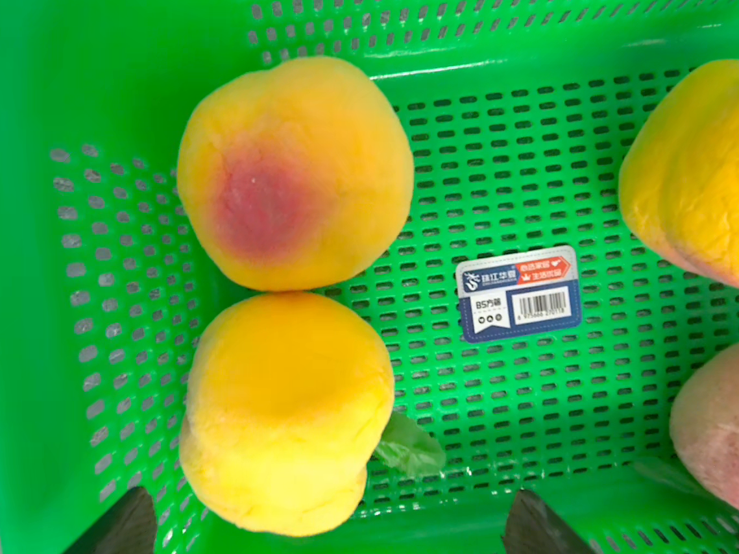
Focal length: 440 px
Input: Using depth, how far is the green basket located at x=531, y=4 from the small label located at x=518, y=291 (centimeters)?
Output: Best guess: 10.9 centimeters.
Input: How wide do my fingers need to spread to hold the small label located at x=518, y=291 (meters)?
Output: My estimate is 0.034 meters.
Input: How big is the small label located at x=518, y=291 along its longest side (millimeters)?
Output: It's 55 millimeters long.
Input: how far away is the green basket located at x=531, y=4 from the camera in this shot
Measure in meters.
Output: Its depth is about 0.166 meters.
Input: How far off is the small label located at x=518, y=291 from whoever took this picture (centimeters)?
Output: Estimated at 19.6 centimeters.
